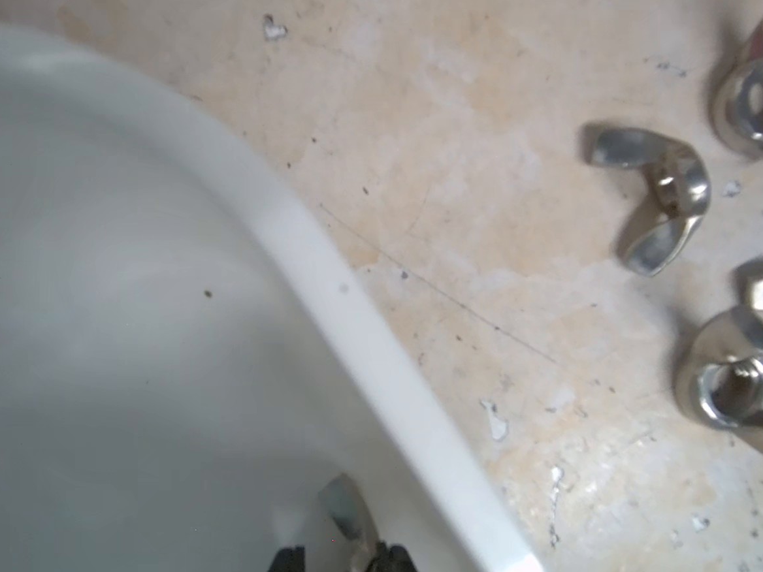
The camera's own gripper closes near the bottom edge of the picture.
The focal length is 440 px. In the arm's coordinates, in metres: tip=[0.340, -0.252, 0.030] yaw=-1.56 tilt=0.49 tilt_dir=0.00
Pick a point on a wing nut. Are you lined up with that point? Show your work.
Wing nut: at (343, 512)
Where the gripper would land: (351, 546)
Offset right in the image ~ -0.003 m
Offset up in the image ~ 0.007 m
Image right, in the arm's axes = (cos(yaw), sin(yaw)) = (cos(-1.56), sin(-1.56)) = (0.011, -1.000)
Image up, in the arm's axes = (-sin(yaw), cos(yaw)) = (1.000, 0.011)
Move = offset right * image right + offset up * image up = -0.003 * (0.011, -1.000) + 0.007 * (1.000, 0.011) = (0.007, 0.003) m
Target = tip + move = (0.340, -0.252) + (0.007, 0.003) = (0.347, -0.249) m
Length of the move = sqrt(0.007**2 + 0.003**2) = 0.008 m
Lined up (within 0.02 m)? 0.008 < 0.02, so yes
